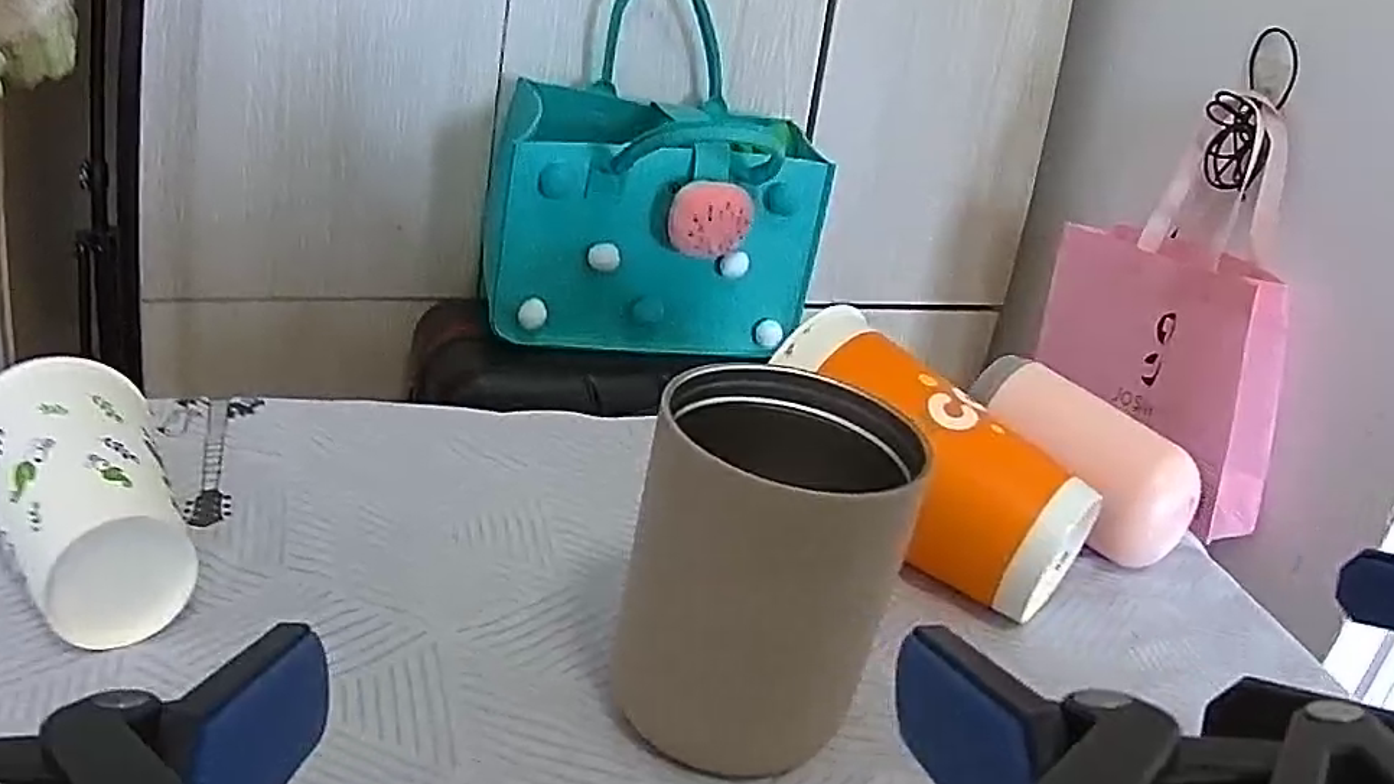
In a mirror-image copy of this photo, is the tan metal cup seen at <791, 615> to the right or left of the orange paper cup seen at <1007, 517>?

right

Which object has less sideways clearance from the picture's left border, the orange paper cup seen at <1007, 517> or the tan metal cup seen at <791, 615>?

the tan metal cup

